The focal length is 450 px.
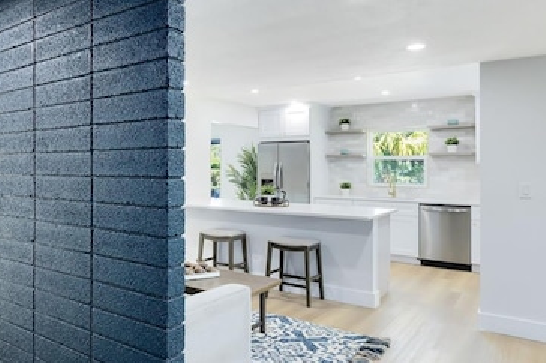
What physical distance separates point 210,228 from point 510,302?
10.2 ft

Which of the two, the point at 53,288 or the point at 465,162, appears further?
the point at 465,162

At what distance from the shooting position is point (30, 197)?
1945 mm

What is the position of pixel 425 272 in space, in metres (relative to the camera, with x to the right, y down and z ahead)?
(1.92, 1.17, 6.31)

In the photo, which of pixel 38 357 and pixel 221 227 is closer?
pixel 38 357

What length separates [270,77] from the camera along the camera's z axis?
184 inches

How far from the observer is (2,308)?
208 cm

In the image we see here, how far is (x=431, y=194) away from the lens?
721 centimetres

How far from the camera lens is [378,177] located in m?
7.59

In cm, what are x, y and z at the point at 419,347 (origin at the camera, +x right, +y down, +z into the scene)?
(108, 126, 372)

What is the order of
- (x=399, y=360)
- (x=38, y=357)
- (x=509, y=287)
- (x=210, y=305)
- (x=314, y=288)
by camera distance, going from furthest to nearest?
1. (x=314, y=288)
2. (x=509, y=287)
3. (x=399, y=360)
4. (x=210, y=305)
5. (x=38, y=357)

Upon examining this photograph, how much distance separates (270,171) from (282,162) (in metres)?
0.27

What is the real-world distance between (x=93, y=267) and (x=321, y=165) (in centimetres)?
612

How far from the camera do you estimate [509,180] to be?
4.11m

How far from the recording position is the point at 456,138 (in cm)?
690

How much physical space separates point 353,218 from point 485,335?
4.57 feet

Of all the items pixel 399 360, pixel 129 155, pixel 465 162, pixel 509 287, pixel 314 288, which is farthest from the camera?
pixel 465 162

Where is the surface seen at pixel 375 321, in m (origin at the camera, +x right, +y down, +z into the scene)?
(0.87, 1.24, 4.24)

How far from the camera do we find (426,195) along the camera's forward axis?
285 inches

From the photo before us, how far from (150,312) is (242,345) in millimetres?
1213

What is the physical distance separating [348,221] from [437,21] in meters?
2.26

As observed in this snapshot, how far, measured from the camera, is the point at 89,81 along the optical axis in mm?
1717

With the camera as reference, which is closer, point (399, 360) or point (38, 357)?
point (38, 357)
